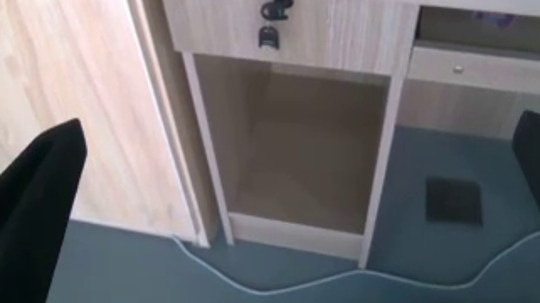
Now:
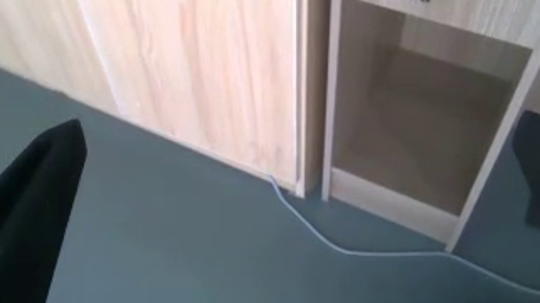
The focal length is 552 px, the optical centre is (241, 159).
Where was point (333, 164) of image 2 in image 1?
[230, 209]
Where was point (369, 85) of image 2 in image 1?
[248, 120]
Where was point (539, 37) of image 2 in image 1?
[393, 64]
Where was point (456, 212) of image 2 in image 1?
[360, 231]
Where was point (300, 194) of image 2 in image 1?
[204, 244]
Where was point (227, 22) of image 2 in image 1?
[80, 96]
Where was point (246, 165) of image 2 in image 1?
[141, 228]
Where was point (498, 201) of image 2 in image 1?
[397, 205]
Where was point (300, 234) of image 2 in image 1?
[212, 286]
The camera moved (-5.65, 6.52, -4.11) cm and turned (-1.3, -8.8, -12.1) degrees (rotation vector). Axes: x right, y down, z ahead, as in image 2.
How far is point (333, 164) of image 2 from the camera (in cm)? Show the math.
In image 1: (230, 209)
Lens distortion: small
Corrected for the turn = (230, 209) rotated by (1.3, 8.8, 12.1) degrees = (306, 202)
Parallax in y = 202 − 164 = 38 px
Pixels from centre = 202 − 159 = 43 px
Depth = (focal length × move down − pixels from centre × move ahead) / parallax = (552 × 6.52 − 43 × (-4.11)) / 38 = (3599.04 − (-176.73)) / 38 = 3775.77 / 38 = 99.4 cm
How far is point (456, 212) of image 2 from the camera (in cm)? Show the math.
In image 1: (360, 231)
Lens distortion: small
Corrected for the turn = (360, 231) rotated by (1.3, 8.8, 12.1) degrees = (434, 255)
Parallax in y = 255 − 212 = 43 px
Pixels from centre = 255 − 159 = 96 px
Depth = (focal length × move down − pixels from centre × move ahead) / parallax = (552 × 6.52 − 96 × (-4.11)) / 43 = (3599.04 − (-394.56)) / 43 = 3993.6 / 43 = 92.9 cm
